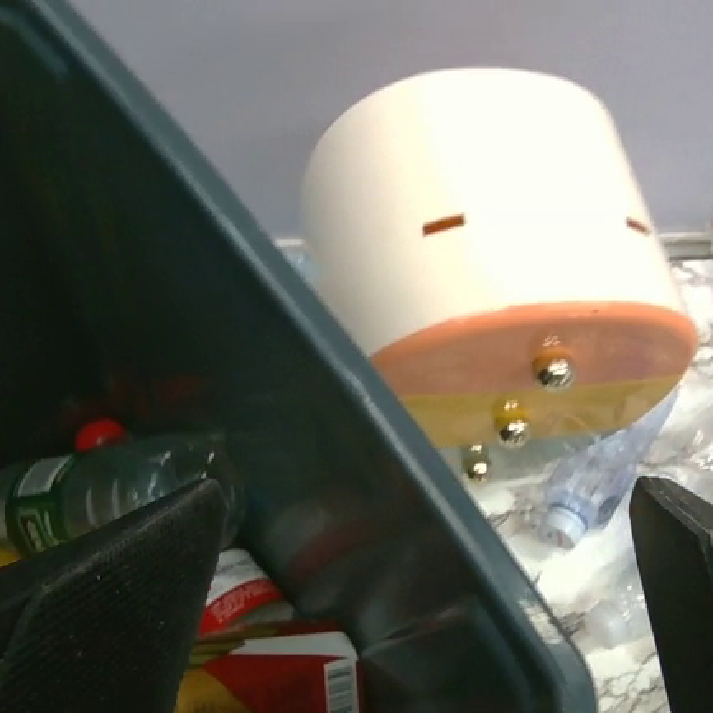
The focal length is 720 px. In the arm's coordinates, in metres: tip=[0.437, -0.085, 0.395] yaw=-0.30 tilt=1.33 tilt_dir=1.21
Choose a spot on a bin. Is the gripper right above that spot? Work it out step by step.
Bin: pixel (25, 279)
Going straight down, the gripper lands at: (332, 633)
Offset right in the picture ≈ -0.157 m
Offset up in the picture ≈ 0.149 m
Picture right, in the arm's axes = (cos(yaw), sin(yaw)) = (cos(-0.30), sin(-0.30)) = (0.955, -0.296)
Picture up, in the arm's axes = (-sin(yaw), cos(yaw)) = (0.296, 0.955)
Move = offset right × picture right + offset up × picture up = -0.157 × (0.955, -0.296) + 0.149 × (0.296, 0.955) = (-0.106, 0.189) m
New position = tip + move = (0.437, -0.085) + (-0.106, 0.189) = (0.331, 0.104) m
Length of the move = √((-0.106)² + 0.189²) = 0.217 m
Lined up (within 0.02 m)? 0.217 ≥ 0.02, so no
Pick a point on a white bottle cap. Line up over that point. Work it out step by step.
White bottle cap: pixel (563, 526)
Going straight down, the gripper lands at: (332, 633)
Offset right in the picture ≈ 0.176 m
Offset up in the picture ≈ 0.100 m
Picture right, in the arm's axes = (cos(yaw), sin(yaw)) = (cos(-0.30), sin(-0.30)) = (0.955, -0.296)
Picture up, in the arm's axes = (-sin(yaw), cos(yaw)) = (0.296, 0.955)
Move = offset right × picture right + offset up × picture up = 0.176 × (0.955, -0.296) + 0.100 × (0.296, 0.955) = (0.198, 0.043) m
New position = tip + move = (0.437, -0.085) + (0.198, 0.043) = (0.635, -0.042) m
Length of the move = √(0.198² + 0.043²) = 0.203 m
Already lined up (within 0.02 m)? 0.203 ≥ 0.02, so no
